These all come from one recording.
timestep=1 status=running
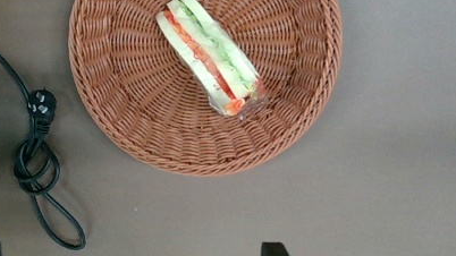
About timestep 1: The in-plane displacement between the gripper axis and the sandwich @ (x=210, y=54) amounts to 2.2 inches right and 2.3 inches up.
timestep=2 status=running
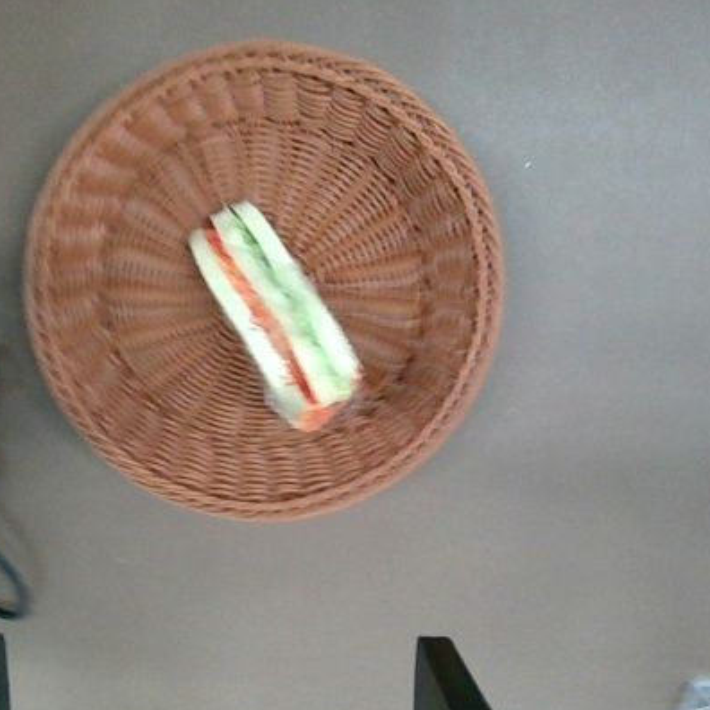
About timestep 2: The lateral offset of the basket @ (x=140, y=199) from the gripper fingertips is 2.7 inches left.
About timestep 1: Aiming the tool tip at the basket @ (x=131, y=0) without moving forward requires 1.1 inches left and 4.6 inches up.
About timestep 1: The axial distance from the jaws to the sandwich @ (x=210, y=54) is 11.2 inches.
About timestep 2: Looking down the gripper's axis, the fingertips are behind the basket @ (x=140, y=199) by 12.3 inches.
